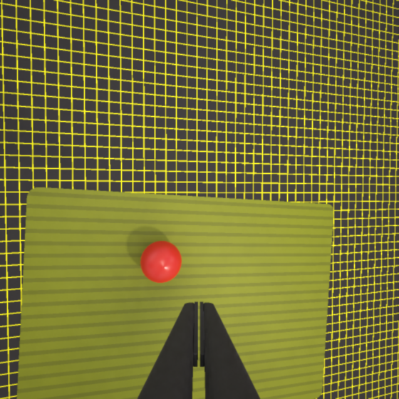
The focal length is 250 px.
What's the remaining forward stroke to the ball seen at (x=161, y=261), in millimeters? 99 millimeters along the approach axis.
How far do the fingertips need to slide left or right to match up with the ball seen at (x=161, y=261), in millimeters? About 36 millimeters to the left, I think.
